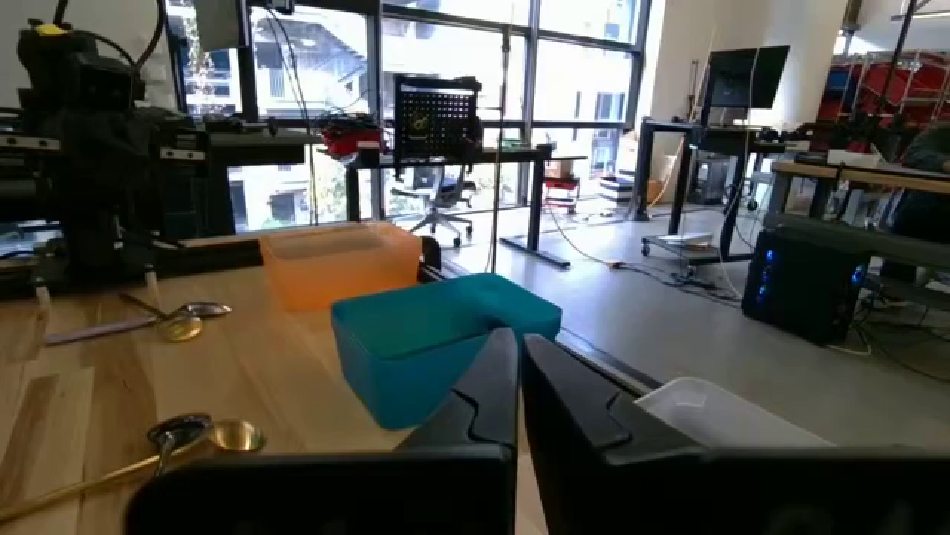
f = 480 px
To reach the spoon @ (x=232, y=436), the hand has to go left.
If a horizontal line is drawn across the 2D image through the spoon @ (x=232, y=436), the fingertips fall above it.
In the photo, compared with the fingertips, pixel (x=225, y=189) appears higher.
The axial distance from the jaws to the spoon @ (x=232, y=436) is 18.5 centimeters.
